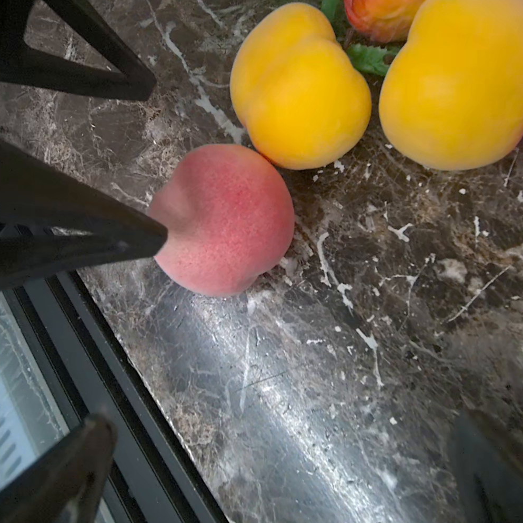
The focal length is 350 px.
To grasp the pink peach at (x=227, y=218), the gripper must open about 7cm.
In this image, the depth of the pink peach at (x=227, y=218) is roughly 17cm.
